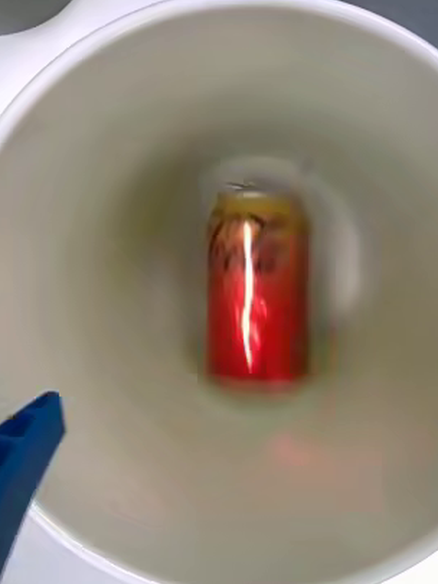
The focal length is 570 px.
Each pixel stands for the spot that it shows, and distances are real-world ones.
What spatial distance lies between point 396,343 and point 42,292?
17.5 cm

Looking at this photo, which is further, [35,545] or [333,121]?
[35,545]

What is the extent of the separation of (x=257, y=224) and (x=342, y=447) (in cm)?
12.2

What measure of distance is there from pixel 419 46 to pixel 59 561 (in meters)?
0.446

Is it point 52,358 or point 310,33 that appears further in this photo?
point 52,358

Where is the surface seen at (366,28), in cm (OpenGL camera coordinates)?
(4.9, 8.8, -17.9)

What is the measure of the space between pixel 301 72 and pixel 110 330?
166mm

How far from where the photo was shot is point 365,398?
28.6cm

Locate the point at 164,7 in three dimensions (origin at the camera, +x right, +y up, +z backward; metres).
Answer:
(-0.018, 0.093, -0.178)

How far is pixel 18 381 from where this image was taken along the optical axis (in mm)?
228

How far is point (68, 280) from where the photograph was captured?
0.275 meters

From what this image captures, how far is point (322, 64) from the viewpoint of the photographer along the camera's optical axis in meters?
0.215

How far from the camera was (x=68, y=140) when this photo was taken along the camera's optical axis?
0.223 meters

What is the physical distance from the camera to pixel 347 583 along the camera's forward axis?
198 mm

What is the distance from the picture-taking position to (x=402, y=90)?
20.5cm

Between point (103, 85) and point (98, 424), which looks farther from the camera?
point (98, 424)

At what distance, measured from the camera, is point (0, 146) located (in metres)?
0.189

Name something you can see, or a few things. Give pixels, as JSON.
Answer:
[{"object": "red-orange can", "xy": [255, 286]}]
